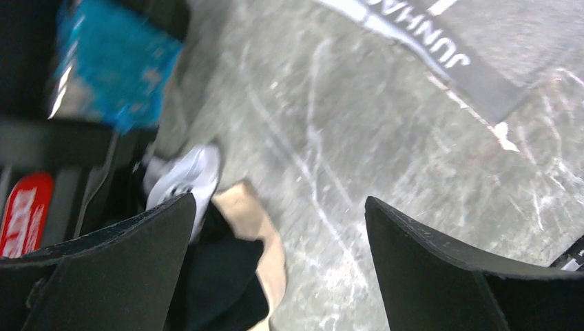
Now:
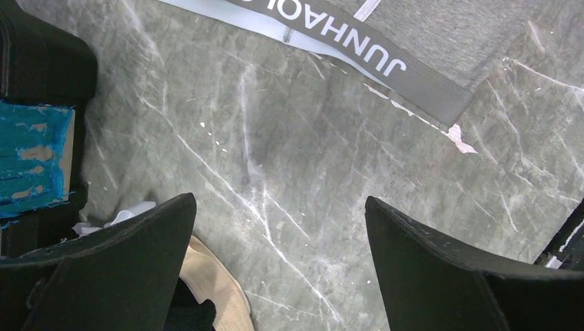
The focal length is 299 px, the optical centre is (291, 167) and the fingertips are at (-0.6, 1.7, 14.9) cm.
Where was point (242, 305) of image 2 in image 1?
[278, 255]
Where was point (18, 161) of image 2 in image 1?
[139, 79]
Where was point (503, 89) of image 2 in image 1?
[553, 97]
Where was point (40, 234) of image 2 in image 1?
[133, 153]
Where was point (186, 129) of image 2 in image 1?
[258, 87]
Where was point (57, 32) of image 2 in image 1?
out of view
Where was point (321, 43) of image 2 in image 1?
[395, 29]
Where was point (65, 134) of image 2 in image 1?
[173, 63]
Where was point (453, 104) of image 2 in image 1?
[505, 103]
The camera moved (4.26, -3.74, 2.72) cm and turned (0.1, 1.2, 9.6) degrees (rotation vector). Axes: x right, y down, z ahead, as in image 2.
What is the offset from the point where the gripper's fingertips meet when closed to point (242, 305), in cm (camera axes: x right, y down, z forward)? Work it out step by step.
Match in image 1: (278, 255)
Lens distortion: small
With the camera's turn undone = (278, 255) rotated by (-0.1, -1.2, -9.6) degrees = (287, 257)
Parallax in y = 257 − 305 = -48 px
Pixels from centre = 257 − 167 = 90 px
Depth = (focal length × move down − pixels from centre × move ahead) ÷ parallax = (299 × (-3.74) − 90 × 2.72) ÷ (-48) = (-1118.26 − 244.8) ÷ (-48) = -1363.06 ÷ (-48) = 28.4 cm
Right of the camera = (x − centre x) × depth ÷ focal length = (242 − 291) × 28.4 ÷ 299 = -4.7 cm
Down from the camera = (y − centre y) × depth ÷ focal length = (305 − 167) × 28.4 ÷ 299 = 13.1 cm
Offset = (right, down, depth) − fingertips = (-4.7, 13.1, 28.4) − (-0.6, 1.7, 14.9) = (-4.1, 11.4, 13.5) cm
Between the fingers? no
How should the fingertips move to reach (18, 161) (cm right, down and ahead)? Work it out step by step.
Match in image 1: (139, 79)
Lens distortion: small
With the camera's turn undone = (139, 79) rotated by (-0.1, -1.2, -9.6) degrees = (118, 106)
Parallax in x = 118 − 18 = 100 px
Pixels from centre = 118 − 291 = -173 px
Depth = (focal length × move right − pixels from centre × move ahead) ÷ parallax = (299 × 4.26 − (-173) × 2.72) ÷ 100 = (1273.74 − (-470.56)) ÷ 100 = 1744.3 ÷ 100 = 17.4 cm
Right of the camera ≈ -16.2 cm
Down from the camera ≈ -0.4 cm
Offset = (right, down, depth) − fingertips = (-16.2, -0.4, 17.4) − (-0.6, 1.7, 14.9) = (-15.6, -2.1, 2.5) cm
Between the fingers? no
